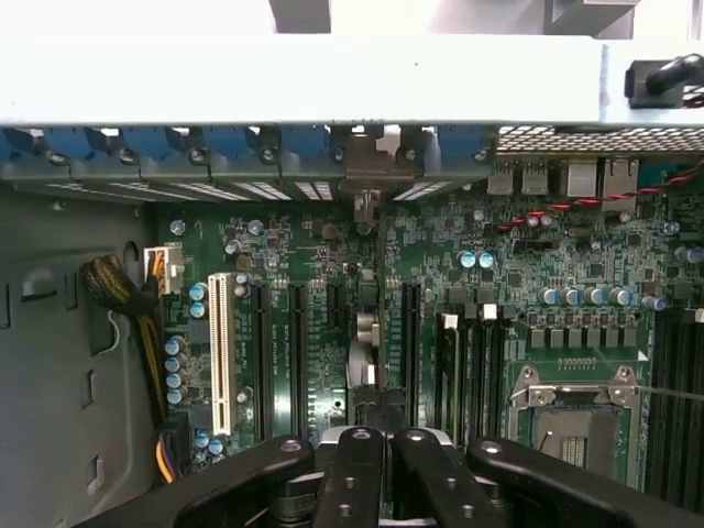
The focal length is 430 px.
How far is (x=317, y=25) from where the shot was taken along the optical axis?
226 mm

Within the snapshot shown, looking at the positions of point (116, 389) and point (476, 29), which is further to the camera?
point (476, 29)

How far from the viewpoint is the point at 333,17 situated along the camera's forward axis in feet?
0.78

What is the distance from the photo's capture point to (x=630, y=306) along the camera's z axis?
24.0cm

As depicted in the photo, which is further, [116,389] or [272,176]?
[116,389]

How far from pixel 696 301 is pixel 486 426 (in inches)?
5.37

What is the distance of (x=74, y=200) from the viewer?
169mm

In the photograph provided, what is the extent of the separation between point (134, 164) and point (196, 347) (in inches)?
5.36

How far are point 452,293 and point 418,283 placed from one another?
0.02m

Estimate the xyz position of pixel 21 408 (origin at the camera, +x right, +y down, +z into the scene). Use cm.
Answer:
(-11.0, 4.7, 14.3)

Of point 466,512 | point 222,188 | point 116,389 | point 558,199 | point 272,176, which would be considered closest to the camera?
point 466,512

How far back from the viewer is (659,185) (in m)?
0.23

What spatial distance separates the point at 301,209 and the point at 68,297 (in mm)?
115

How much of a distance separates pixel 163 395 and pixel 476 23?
0.883 feet

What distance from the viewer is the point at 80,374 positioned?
0.17 meters

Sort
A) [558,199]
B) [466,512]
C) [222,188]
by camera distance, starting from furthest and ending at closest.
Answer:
[558,199]
[222,188]
[466,512]

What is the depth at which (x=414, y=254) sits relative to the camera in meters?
0.24

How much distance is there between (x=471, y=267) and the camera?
23.6 cm

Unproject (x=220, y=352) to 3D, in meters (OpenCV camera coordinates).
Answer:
(-0.068, 0.043, 0.225)

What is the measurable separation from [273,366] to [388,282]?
79 mm

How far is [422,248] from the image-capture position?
23.5 cm

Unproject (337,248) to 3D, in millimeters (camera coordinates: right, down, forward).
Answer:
(-7, -11, 235)

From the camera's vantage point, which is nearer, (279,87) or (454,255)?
(279,87)
